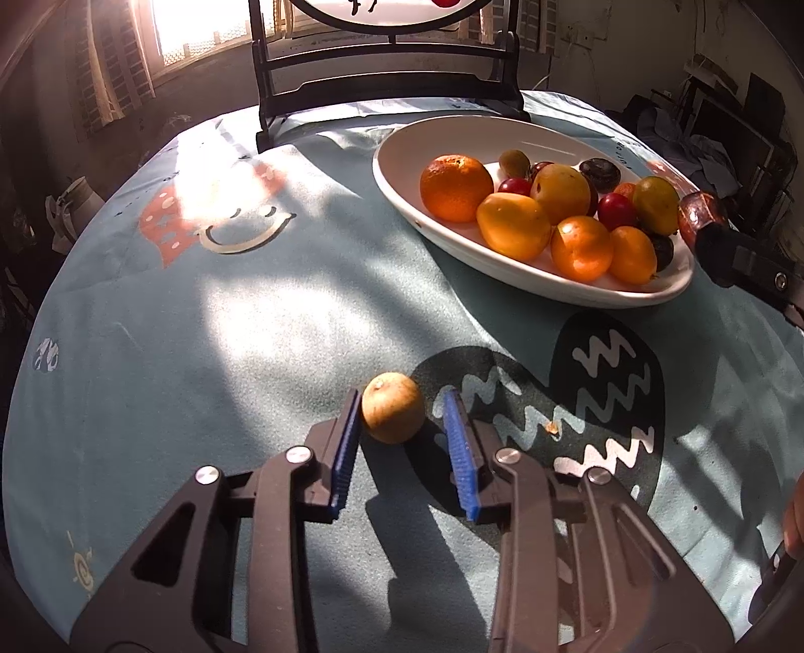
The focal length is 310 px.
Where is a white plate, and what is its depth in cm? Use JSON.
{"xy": [406, 152], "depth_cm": 22.2}
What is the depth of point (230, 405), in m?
0.123
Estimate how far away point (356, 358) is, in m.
0.140
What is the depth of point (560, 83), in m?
0.788
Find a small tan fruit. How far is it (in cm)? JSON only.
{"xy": [392, 404], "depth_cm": 10.8}
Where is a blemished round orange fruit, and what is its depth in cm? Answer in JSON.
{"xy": [582, 248], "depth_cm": 13.6}
